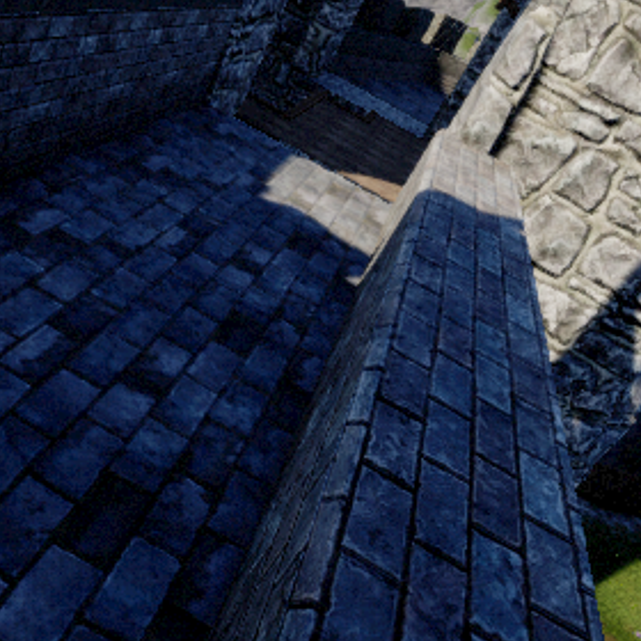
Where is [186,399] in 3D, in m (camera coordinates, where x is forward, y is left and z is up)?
(4.00, 0.76, -0.45)

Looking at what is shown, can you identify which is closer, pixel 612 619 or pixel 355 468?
pixel 355 468

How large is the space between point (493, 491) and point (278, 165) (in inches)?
252

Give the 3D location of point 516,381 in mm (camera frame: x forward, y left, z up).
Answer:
(3654, -903, -312)

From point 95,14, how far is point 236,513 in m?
3.79

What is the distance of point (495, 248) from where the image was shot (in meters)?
5.57

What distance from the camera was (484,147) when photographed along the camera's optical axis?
8774 millimetres

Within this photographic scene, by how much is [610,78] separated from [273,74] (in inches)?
383

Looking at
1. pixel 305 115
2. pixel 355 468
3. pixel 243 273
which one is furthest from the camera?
pixel 305 115

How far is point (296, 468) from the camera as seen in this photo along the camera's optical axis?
10.6 ft

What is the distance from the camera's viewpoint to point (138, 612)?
268cm

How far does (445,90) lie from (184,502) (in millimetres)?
25117

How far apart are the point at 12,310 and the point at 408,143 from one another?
12916 millimetres

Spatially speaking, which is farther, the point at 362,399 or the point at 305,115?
the point at 305,115

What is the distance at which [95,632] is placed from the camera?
2516 millimetres

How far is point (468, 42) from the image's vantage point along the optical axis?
50.9 meters

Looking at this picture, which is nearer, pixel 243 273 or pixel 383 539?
pixel 383 539

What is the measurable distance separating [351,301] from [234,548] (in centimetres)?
335

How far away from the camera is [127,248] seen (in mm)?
5196

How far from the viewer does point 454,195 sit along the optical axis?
6.36 m

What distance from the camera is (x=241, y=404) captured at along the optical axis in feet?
13.9

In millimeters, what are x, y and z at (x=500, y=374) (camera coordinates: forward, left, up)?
(3628, -823, -278)

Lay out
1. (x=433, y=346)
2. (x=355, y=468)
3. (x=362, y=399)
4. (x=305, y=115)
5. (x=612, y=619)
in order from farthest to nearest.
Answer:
(x=612, y=619)
(x=305, y=115)
(x=433, y=346)
(x=362, y=399)
(x=355, y=468)
